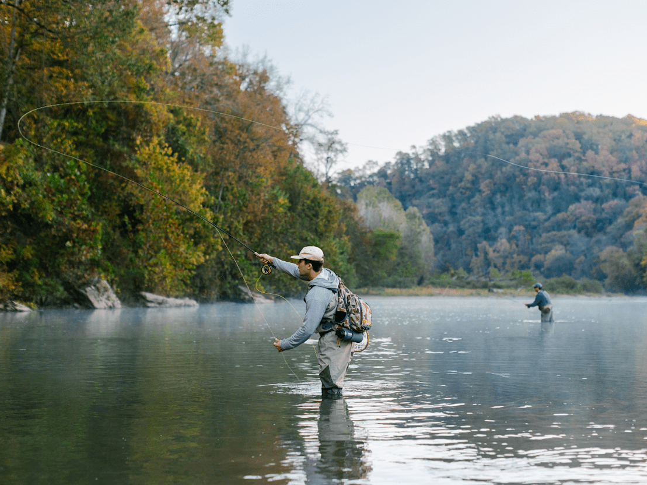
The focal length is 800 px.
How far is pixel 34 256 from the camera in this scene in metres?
32.6

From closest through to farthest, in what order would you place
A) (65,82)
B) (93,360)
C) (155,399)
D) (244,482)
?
(244,482)
(155,399)
(93,360)
(65,82)

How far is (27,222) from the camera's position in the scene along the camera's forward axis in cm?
3318

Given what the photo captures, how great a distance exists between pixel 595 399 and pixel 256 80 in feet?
158

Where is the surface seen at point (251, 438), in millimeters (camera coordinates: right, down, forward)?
(-624, 1690, 6937)

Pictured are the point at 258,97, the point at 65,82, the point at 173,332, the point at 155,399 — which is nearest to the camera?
the point at 155,399

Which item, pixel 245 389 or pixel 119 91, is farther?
pixel 119 91

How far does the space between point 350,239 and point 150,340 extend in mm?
61990

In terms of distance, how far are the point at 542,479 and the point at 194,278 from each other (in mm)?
41291

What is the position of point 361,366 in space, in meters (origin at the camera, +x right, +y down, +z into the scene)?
(0.62, 2.02, 13.00)

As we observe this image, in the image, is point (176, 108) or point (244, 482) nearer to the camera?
point (244, 482)

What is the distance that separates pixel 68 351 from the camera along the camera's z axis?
15188 mm

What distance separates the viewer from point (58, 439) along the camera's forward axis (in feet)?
22.3

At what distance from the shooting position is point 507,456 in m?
6.26

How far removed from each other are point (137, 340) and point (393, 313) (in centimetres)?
2006

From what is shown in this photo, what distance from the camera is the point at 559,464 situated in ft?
19.6

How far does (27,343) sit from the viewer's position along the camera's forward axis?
54.4 feet

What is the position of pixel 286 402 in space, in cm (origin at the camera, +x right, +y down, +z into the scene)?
(-42, 181, 908)

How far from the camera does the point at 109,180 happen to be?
37417 mm

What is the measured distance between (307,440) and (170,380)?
4.52m

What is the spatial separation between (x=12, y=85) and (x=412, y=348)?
1938 cm

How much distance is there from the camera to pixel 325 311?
9189 mm
